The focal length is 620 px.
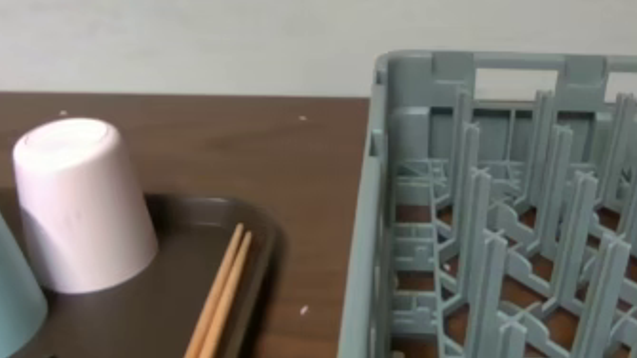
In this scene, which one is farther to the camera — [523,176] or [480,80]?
[480,80]

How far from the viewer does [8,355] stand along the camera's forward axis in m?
0.334

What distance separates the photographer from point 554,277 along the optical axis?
333mm

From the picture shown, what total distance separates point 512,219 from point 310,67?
290 millimetres

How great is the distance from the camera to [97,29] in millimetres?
618

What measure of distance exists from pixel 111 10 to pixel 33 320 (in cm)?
35.3

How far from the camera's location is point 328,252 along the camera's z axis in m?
0.401

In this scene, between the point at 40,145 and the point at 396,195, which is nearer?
the point at 40,145

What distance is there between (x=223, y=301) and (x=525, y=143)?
25.6 centimetres

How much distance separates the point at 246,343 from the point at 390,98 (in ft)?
0.647

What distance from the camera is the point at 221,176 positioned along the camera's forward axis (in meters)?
0.494

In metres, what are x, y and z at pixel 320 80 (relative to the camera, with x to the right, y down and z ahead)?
(0.004, -0.098, 0.619)

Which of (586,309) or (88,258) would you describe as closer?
(586,309)

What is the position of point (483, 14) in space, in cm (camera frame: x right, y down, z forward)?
(15.6, -15.5, 56.6)

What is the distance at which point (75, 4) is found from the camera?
0.608 m

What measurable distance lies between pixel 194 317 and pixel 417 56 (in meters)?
0.230

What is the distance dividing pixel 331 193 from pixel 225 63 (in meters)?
0.223

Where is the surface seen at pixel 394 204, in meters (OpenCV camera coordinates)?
(0.053, 0.017, 0.417)

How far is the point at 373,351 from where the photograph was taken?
21.9 cm

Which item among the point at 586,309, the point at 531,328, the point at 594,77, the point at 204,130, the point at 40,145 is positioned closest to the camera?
the point at 586,309

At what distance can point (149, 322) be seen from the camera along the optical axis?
0.351m

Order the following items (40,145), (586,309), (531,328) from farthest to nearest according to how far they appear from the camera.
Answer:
(40,145) → (531,328) → (586,309)

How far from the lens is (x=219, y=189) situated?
476mm
